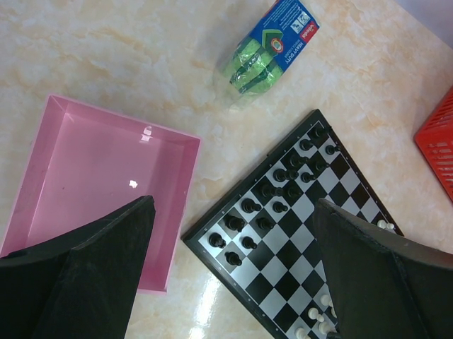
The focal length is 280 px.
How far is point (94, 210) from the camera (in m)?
0.315
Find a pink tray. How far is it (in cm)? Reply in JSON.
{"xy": [96, 158], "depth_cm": 31.8}
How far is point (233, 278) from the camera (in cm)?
36.4
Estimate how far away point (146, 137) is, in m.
0.338
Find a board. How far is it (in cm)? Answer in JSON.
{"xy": [279, 282], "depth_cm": 38.8}
